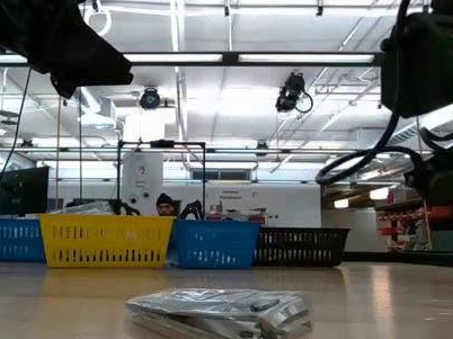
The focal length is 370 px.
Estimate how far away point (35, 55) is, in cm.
37.2
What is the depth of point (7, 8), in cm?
28.0
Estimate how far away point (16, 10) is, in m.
0.280
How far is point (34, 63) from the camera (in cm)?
38.1
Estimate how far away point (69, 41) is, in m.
0.346
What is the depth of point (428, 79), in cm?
27.1
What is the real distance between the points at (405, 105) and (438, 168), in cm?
8.2
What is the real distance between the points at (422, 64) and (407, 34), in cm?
3.0
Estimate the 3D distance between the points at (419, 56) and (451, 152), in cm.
10.8
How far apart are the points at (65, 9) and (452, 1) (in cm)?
34.1
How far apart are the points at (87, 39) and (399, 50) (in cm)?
26.9
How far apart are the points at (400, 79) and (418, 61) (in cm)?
1.8
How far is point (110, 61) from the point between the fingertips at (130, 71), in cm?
2.7
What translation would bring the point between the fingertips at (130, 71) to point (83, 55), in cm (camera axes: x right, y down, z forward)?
-3.9, -0.4, -3.1
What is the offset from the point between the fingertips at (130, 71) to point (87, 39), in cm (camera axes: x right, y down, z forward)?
-3.7, -2.0, -2.7
